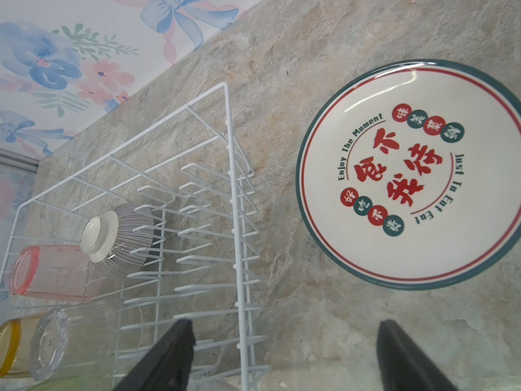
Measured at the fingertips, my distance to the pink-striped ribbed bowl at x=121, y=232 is 360 mm.
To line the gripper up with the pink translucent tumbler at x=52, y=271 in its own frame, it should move 328 mm left and 192 mm down.
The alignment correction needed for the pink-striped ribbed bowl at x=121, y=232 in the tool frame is 223 mm left and 140 mm down.
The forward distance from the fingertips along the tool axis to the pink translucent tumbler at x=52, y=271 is 229 mm.
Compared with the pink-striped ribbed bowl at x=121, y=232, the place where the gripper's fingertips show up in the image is lower.
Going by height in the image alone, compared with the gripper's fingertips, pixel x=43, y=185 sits higher.
